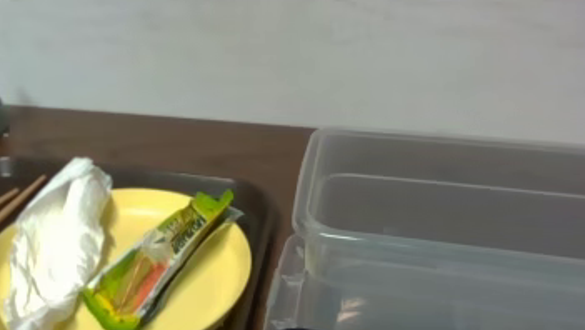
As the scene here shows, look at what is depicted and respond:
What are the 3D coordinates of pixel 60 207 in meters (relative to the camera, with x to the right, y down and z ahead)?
(-0.170, 0.031, 0.379)

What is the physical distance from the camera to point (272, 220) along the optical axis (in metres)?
0.43

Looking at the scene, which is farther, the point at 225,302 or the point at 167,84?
the point at 167,84

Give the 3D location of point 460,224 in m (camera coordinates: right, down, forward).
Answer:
(0.113, 0.041, 0.384)

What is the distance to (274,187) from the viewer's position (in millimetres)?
497

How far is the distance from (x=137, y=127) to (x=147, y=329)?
1.077 feet

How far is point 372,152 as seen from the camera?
1.199 ft

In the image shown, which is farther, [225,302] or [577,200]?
[577,200]

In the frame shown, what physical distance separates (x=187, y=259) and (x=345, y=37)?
1.041ft

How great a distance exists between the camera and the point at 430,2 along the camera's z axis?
1.826ft

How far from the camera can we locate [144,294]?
0.33 metres

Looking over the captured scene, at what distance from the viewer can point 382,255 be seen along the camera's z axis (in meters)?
0.25

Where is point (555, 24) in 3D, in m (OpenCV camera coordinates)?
(0.246, -0.133, 0.556)

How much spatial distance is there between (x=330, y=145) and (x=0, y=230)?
269 mm

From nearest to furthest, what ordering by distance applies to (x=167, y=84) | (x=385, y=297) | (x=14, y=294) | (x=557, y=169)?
(x=385, y=297) → (x=14, y=294) → (x=557, y=169) → (x=167, y=84)

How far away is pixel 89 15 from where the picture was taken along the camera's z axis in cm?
59.2

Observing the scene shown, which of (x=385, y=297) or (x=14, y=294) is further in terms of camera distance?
(x=14, y=294)

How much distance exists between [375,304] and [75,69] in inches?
19.48

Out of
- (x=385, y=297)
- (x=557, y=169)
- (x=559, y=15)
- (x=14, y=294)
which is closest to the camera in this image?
(x=385, y=297)

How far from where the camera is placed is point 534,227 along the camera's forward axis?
1.252 ft

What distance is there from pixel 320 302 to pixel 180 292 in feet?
0.38

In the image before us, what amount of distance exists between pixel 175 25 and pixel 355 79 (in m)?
0.20

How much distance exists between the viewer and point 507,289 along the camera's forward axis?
0.830 ft
